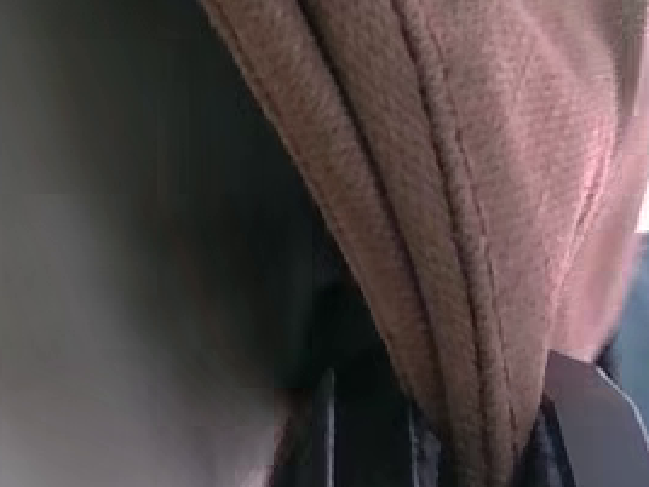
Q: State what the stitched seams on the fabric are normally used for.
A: Holding pieces of fabric together.
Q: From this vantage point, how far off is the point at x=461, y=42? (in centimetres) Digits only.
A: 6.8
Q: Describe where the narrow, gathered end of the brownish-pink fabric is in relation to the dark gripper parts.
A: The fabric's narrow end is between the dark gripper parts at the bottom of the photo.
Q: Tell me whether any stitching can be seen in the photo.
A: Yes, along the fabric's seams.
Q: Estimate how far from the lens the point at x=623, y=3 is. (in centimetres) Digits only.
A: 11.5
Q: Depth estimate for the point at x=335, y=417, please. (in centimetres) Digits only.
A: 6.9
